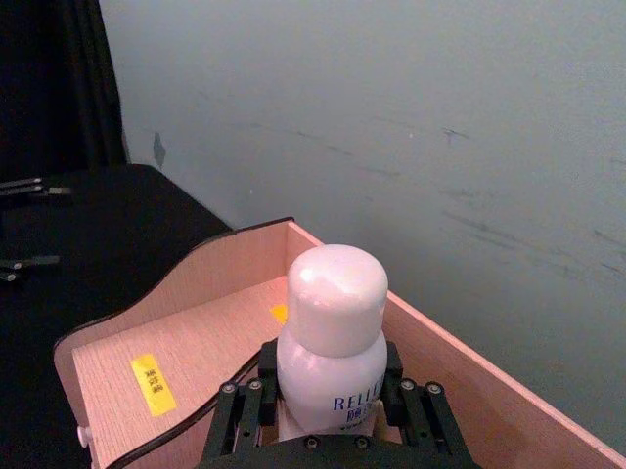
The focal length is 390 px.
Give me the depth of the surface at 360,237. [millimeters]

Around 381 mm.

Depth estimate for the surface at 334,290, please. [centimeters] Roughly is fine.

Roughly 12 cm from the viewpoint.

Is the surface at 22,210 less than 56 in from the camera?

yes

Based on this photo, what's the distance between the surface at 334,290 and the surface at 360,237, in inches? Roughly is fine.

Roughly 10 in.

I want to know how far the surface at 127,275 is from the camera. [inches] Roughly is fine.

I'd say 19 in.

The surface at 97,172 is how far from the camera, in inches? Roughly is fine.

The depth is 30 in.

